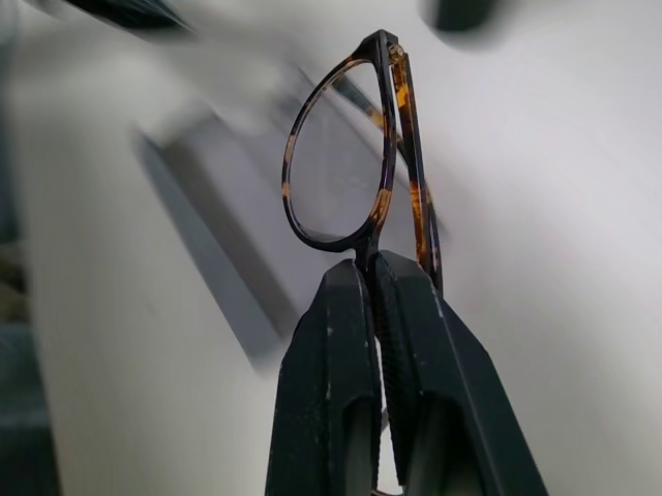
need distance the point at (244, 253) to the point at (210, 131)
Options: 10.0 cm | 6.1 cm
10.0 cm
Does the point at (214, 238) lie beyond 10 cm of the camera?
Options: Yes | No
Yes
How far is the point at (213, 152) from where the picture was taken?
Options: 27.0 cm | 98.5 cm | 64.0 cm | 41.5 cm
27.0 cm
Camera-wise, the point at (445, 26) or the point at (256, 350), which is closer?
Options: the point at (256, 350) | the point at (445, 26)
the point at (256, 350)
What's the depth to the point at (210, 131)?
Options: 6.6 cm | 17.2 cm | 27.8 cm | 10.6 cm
27.8 cm
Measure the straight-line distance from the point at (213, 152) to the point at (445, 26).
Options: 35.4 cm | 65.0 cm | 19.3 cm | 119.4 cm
19.3 cm
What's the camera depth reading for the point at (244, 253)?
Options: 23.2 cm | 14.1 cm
23.2 cm
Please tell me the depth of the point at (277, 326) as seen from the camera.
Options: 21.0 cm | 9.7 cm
21.0 cm
